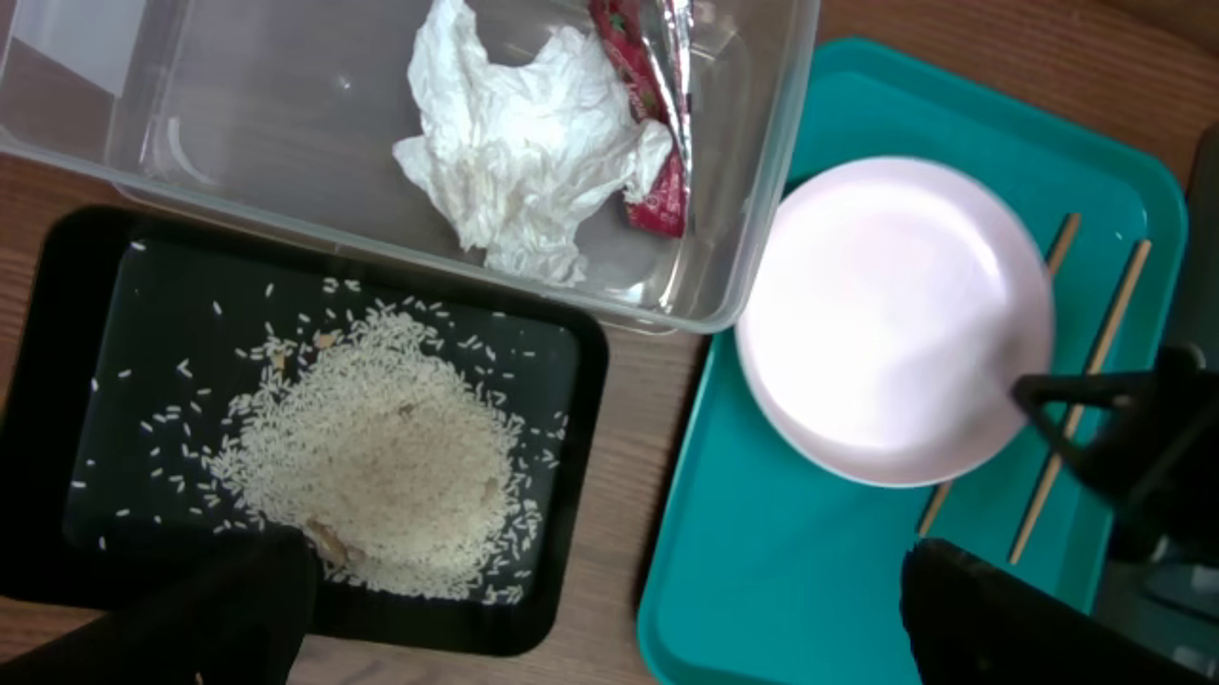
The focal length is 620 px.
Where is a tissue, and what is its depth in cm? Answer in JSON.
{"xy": [530, 149], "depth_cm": 32.7}
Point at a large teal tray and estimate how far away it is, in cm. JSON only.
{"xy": [768, 609], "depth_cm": 38.6}
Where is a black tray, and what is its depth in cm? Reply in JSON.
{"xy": [86, 341], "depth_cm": 31.4}
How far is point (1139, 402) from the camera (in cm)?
28.2
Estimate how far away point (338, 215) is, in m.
0.338
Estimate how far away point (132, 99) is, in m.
0.309
